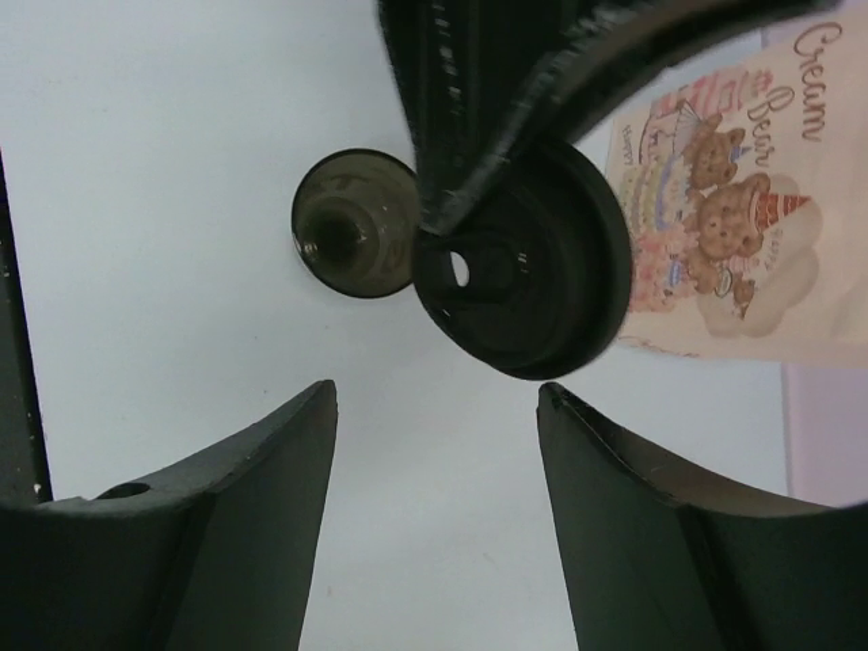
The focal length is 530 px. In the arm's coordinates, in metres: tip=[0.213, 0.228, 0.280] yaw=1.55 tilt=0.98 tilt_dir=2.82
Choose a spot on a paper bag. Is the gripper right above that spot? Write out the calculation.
Paper bag: at (737, 175)
Going straight down, the gripper lands at: (293, 361)
Gap right in the picture ≈ 0.274 m
Gap up in the picture ≈ 0.129 m
Picture right, in the arm's axes = (cos(yaw), sin(yaw)) = (cos(1.55), sin(1.55)) = (0.021, 1.000)
Picture up, in the arm's axes = (-sin(yaw), cos(yaw)) = (-1.000, 0.021)
Move = gap right × picture right + gap up × picture up = 0.274 × (0.021, 1.000) + 0.129 × (-1.000, 0.021) = (-0.123, 0.277) m
New position = tip + move = (0.213, 0.228) + (-0.123, 0.277) = (0.090, 0.505) m
Length of the move = √((-0.123)² + 0.277²) = 0.303 m
Lined up (within 0.02 m)? 0.303 ≥ 0.02, so no
